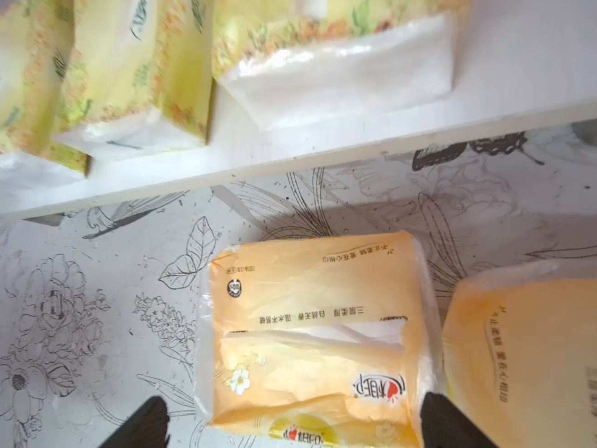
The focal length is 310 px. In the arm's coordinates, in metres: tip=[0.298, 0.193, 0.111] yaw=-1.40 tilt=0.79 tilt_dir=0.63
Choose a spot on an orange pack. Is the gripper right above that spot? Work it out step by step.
Orange pack: pixel (314, 330)
Spot straight below the gripper: (353, 375)
Offset right in the image ≈ -0.021 m
Offset up in the image ≈ 0.021 m
Image right, in the arm's axes = (cos(yaw), sin(yaw)) = (cos(-1.40), sin(-1.40)) = (0.170, -0.985)
Image up, in the arm's axes = (-sin(yaw), cos(yaw)) = (0.985, 0.170)
Move = offset right · image right + offset up · image up = -0.021 · (0.170, -0.985) + 0.021 · (0.985, 0.170) = (0.017, 0.024) m
New position = tip + move = (0.298, 0.193) + (0.017, 0.024) = (0.315, 0.217) m
Length of the move = √(0.017² + 0.024²) = 0.029 m
Lined up (within 0.02 m)? 0.029 ≥ 0.02, so no
